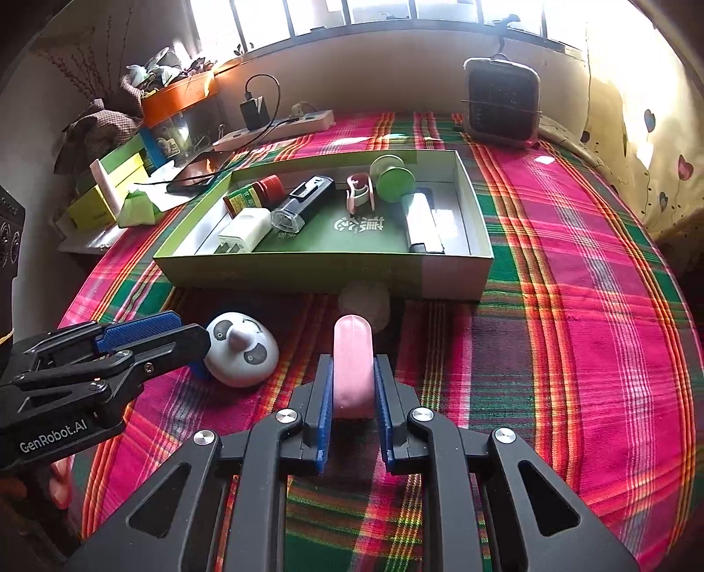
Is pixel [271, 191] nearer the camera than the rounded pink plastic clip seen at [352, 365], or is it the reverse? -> The rounded pink plastic clip seen at [352, 365]
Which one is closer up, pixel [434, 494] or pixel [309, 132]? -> Pixel [434, 494]
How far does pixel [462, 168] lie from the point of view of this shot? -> Roughly 18.5 centimeters
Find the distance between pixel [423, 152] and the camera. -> Roughly 21.7 centimeters
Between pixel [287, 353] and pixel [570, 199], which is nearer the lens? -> Pixel [287, 353]
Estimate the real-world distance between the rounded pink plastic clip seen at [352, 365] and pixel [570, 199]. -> Roughly 28.6 centimeters
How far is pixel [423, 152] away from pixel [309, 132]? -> Roughly 29.8 centimeters
